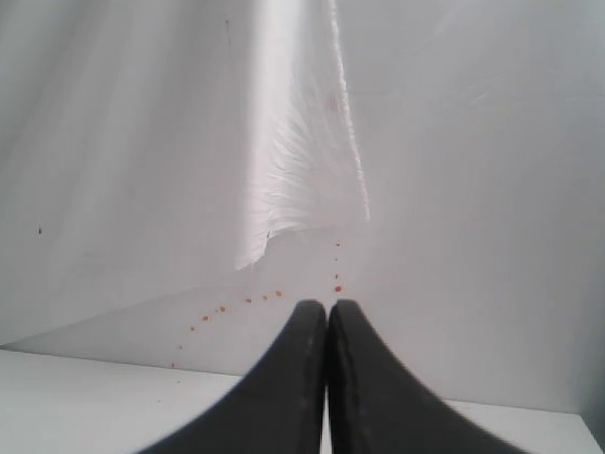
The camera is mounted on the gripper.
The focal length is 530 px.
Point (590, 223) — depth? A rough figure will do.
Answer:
Close to 0.64 m.
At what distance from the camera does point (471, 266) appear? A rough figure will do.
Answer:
0.68 m.
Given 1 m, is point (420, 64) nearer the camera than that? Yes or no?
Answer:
yes
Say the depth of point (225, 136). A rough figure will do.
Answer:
Roughly 0.67 m from the viewpoint.
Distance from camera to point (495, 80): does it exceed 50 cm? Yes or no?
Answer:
yes
